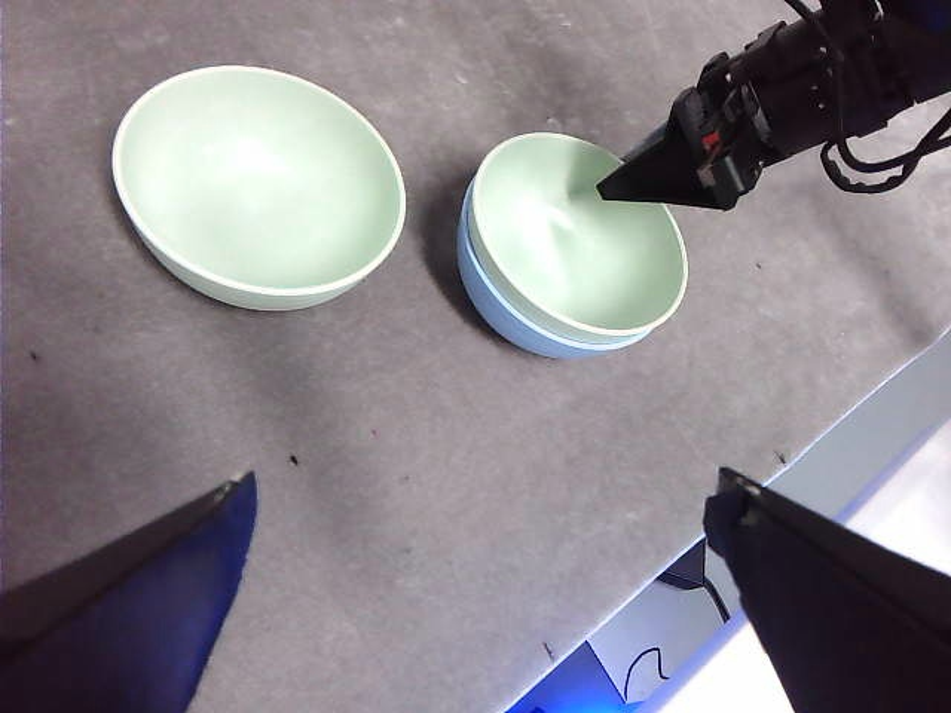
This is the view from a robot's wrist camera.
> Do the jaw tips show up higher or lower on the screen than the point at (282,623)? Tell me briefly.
In the picture, the jaw tips appear higher than the point at (282,623).
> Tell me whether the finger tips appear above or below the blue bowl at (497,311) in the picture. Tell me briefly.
The finger tips appear below the blue bowl at (497,311) in the picture.
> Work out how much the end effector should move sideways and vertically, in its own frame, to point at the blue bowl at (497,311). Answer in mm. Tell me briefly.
It's 5 millimetres right and 36 millimetres down.
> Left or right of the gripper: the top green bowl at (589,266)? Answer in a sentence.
Compared with the jaws, the top green bowl at (589,266) is off to the right.
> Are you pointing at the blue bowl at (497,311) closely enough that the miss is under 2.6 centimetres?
nope
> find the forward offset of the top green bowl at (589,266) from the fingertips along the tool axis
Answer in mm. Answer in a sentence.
The remaining forward travel before the fingers are even with the top green bowl at (589,266) is 334 millimetres.
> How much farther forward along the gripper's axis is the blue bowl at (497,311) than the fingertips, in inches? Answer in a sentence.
Counting only the direction the gripper points, the blue bowl at (497,311) is ahead of the jaw tips by 10.0 inches.
